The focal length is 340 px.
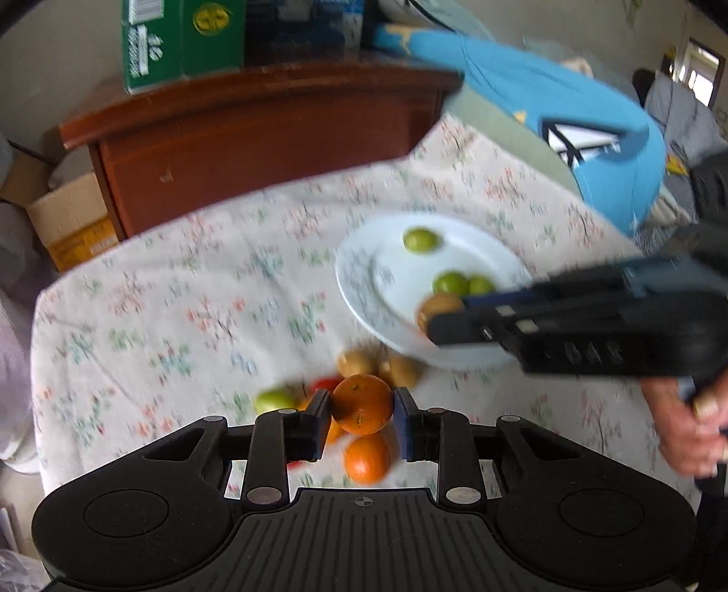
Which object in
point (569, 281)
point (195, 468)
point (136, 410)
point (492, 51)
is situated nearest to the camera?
point (195, 468)

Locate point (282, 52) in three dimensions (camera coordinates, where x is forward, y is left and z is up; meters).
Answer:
(0.366, 0.118, 0.371)

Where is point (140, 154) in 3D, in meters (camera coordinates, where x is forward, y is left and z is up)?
(0.255, 0.223, 0.159)

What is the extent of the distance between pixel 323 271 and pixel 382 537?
0.29 metres

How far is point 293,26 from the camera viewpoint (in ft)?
1.33

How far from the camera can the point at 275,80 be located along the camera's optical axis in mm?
270

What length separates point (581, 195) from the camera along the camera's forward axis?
12.81 inches

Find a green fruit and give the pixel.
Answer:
(274, 401)

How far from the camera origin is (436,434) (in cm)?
10.6

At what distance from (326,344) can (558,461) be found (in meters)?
0.22

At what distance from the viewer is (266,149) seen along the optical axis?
343 millimetres

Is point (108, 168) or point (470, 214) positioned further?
point (470, 214)

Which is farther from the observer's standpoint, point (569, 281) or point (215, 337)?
point (215, 337)

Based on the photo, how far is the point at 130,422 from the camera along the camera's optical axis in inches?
7.99

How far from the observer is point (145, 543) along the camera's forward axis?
39mm

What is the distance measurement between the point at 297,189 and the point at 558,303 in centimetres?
35.3

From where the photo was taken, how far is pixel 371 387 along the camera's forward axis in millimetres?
150

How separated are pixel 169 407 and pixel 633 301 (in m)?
0.29
